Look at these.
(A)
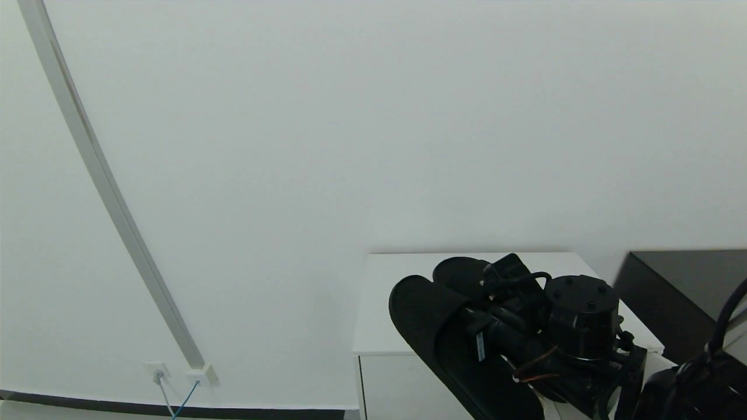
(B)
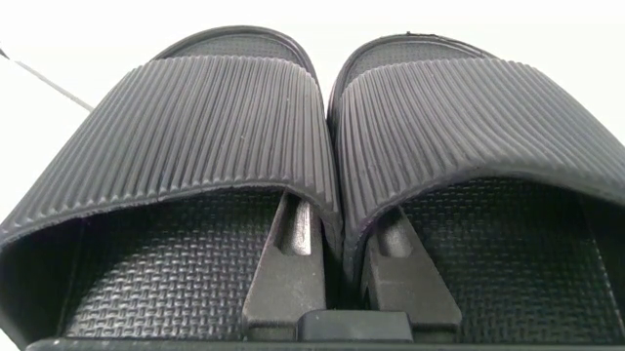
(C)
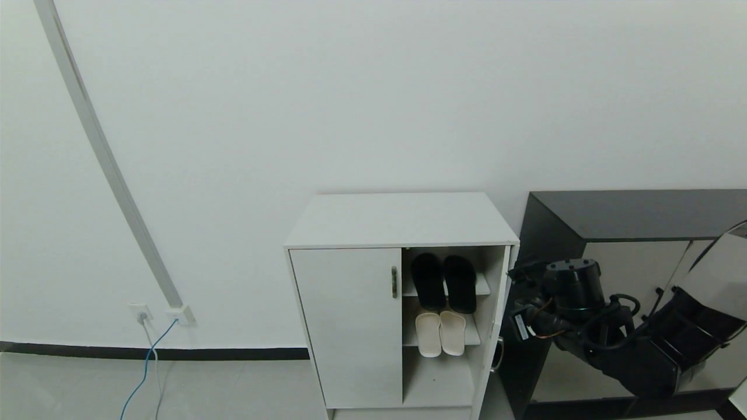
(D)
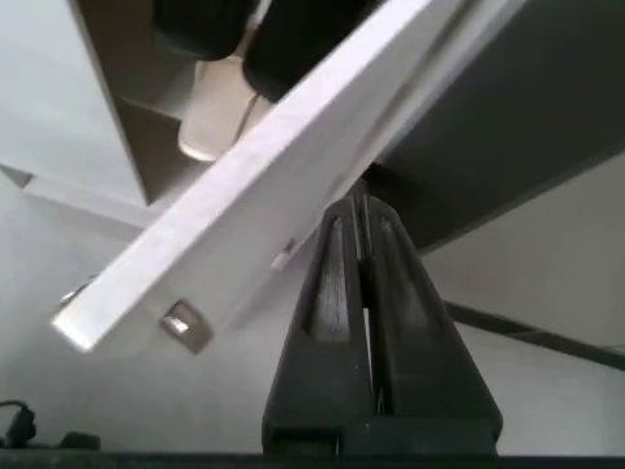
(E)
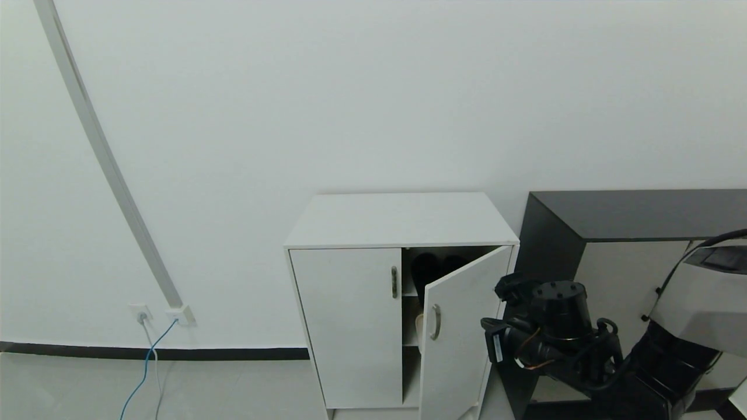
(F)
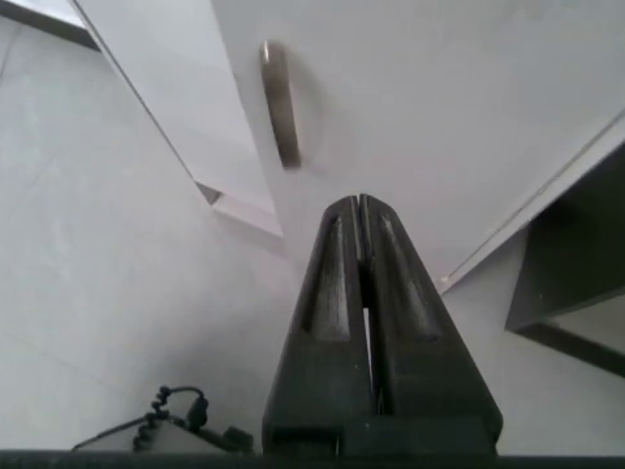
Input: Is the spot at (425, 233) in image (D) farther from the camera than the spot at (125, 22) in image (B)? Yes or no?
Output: Yes
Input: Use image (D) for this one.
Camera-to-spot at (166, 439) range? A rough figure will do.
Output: Around 91 centimeters
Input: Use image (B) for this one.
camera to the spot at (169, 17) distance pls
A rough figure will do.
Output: Around 34 centimeters
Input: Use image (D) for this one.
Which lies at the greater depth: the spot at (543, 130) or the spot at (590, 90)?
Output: The spot at (543, 130)
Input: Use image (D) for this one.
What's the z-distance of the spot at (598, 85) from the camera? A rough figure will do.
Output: Around 39 centimeters
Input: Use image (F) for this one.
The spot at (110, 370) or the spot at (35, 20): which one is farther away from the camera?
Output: The spot at (35, 20)
